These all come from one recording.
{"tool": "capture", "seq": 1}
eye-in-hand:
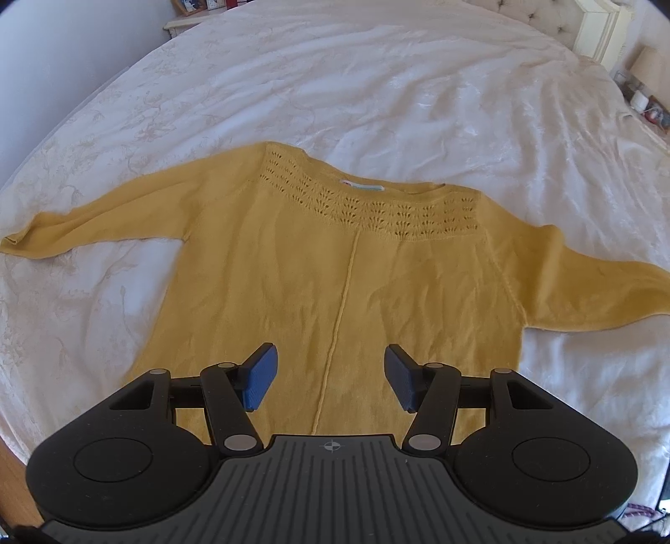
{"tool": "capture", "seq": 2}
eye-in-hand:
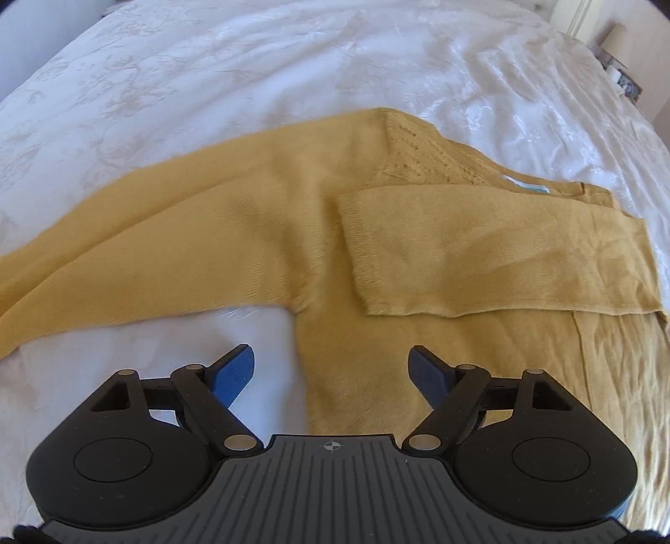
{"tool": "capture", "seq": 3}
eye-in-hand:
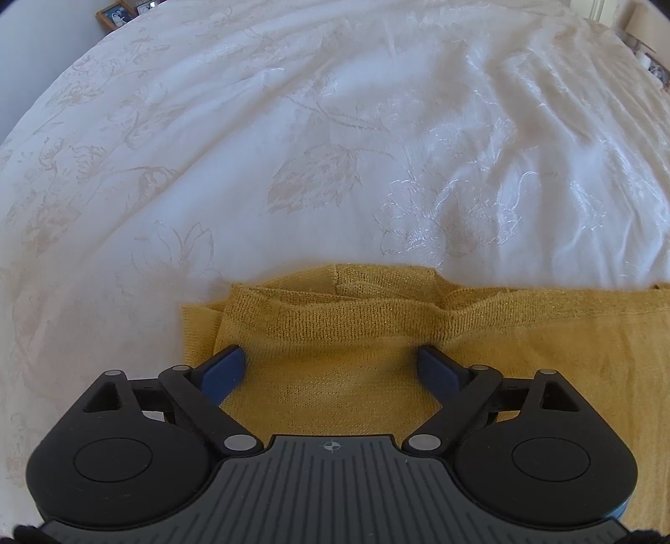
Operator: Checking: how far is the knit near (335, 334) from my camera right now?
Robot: 12.6 centimetres
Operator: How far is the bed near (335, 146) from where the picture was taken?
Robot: 19.0 centimetres
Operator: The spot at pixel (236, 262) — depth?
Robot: 15.6 centimetres
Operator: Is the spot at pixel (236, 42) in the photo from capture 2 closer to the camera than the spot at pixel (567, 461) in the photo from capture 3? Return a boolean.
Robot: False
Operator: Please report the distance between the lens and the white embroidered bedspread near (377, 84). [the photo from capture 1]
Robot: 51.9 centimetres
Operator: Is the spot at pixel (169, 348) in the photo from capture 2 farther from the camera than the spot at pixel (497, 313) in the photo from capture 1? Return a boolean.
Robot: False
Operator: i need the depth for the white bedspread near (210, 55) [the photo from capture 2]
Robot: 27.7 centimetres
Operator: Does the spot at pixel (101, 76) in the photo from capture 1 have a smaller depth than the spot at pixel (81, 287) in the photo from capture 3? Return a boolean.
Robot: False
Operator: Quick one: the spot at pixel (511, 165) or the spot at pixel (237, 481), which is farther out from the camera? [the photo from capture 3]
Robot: The spot at pixel (511, 165)
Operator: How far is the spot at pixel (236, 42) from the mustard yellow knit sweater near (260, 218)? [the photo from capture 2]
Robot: 29.5 centimetres
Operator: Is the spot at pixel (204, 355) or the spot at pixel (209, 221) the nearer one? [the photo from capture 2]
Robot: The spot at pixel (204, 355)
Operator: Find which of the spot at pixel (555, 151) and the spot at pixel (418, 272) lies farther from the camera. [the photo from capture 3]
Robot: The spot at pixel (555, 151)
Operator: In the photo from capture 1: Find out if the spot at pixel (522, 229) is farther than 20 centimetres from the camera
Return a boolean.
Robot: True
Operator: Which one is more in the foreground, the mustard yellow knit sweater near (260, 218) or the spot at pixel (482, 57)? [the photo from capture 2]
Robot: The mustard yellow knit sweater near (260, 218)
